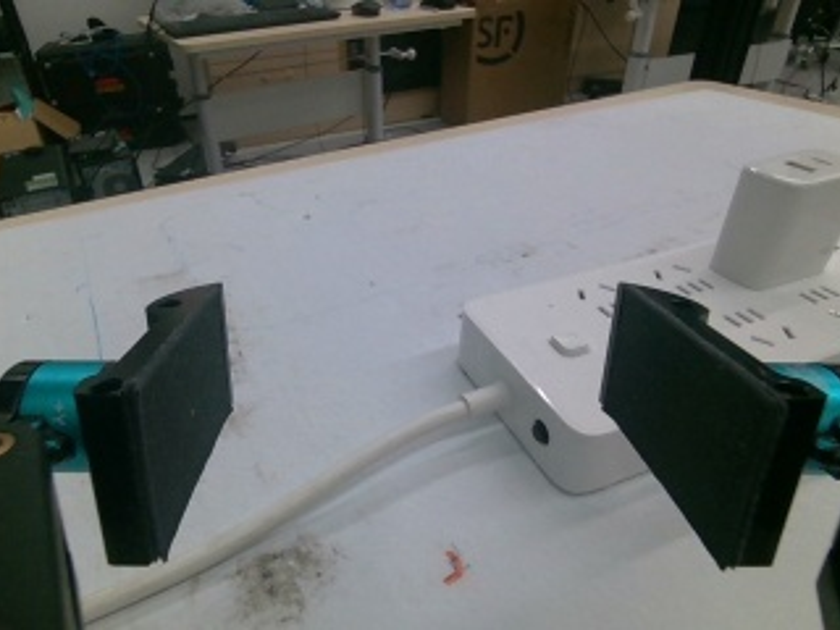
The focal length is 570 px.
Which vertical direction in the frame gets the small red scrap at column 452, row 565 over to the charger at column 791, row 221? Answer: up
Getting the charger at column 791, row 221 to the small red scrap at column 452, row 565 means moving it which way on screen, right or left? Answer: left
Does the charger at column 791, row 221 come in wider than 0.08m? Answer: no
